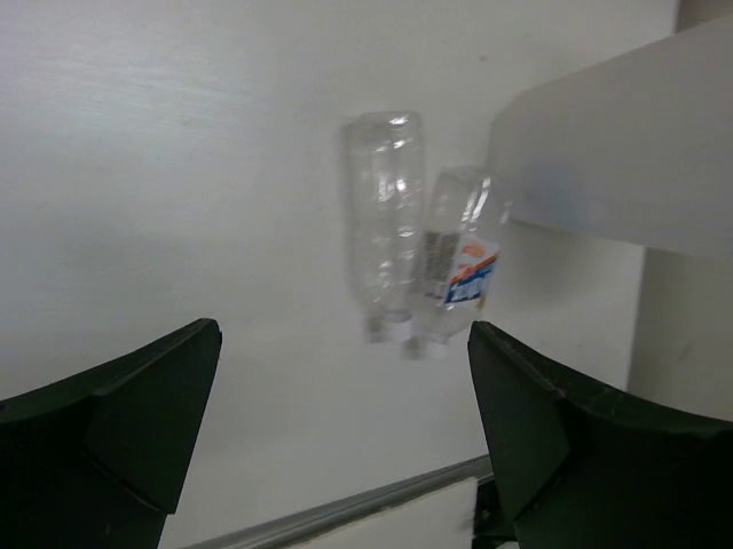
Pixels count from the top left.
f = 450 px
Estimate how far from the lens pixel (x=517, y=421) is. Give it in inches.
The depth is 4.1 inches.
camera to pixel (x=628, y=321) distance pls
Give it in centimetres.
Looks like 72.5 centimetres.
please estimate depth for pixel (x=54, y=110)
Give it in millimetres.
301 millimetres, roughly.
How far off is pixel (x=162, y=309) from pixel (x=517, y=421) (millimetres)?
Just about 317 millimetres.
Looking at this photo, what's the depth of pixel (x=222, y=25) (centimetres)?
34.7 centimetres or so.
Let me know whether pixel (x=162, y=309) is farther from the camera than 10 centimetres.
yes
